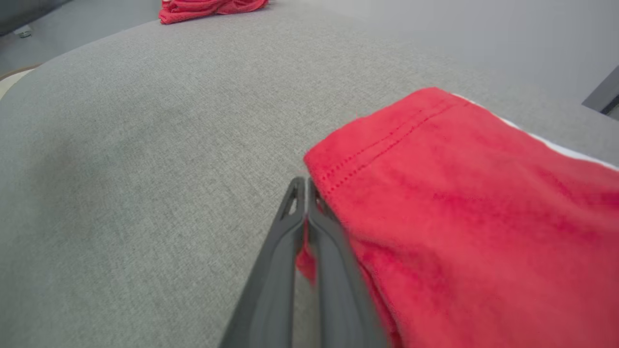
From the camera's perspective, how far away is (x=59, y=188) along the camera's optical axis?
164 mm

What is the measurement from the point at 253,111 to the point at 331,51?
0.132 metres

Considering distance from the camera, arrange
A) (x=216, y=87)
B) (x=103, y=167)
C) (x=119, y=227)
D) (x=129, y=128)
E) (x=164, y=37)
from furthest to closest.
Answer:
(x=164, y=37)
(x=216, y=87)
(x=129, y=128)
(x=103, y=167)
(x=119, y=227)

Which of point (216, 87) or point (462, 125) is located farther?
point (216, 87)

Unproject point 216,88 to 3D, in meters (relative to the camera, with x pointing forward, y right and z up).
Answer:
(0.215, -0.084, 0.077)

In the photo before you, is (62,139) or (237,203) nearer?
(237,203)

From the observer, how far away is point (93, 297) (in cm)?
11.8

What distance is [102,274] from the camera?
0.410 ft

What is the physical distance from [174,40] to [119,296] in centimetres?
30.2

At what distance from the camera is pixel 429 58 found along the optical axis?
0.262 metres

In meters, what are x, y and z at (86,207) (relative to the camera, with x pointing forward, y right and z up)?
(0.151, -0.147, -0.024)

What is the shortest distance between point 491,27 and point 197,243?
2.083ft

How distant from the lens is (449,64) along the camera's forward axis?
256 millimetres

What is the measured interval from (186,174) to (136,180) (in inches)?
1.43

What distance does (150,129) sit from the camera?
18.7 cm

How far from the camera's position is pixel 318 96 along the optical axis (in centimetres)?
20.5

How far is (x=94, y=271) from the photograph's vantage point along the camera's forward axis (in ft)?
0.414

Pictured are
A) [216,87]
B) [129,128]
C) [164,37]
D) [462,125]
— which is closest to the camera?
[462,125]

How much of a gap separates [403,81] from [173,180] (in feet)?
0.697

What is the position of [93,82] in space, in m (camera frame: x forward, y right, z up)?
(0.244, -0.232, 0.096)

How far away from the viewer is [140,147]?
17.7cm

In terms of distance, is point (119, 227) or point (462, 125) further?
point (119, 227)

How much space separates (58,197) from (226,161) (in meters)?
0.125
